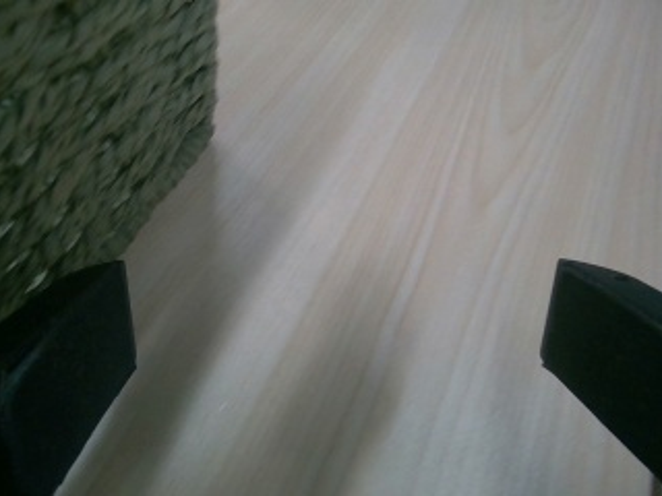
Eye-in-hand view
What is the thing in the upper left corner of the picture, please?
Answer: A green woven item, possibly a basket
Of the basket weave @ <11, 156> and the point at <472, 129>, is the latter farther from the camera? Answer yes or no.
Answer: Yes.
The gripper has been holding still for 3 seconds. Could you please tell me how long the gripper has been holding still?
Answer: The gripper has been holding still for 3 seconds.
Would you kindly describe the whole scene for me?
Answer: The view looks down at a pale surface with a wood-grain pattern, with soft shadows falling across it. A green, coarsely woven item fills the upper left corner. Two black gripper fingers reach in from the lower left and right edges.
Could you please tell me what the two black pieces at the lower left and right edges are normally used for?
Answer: Gripping and holding objects
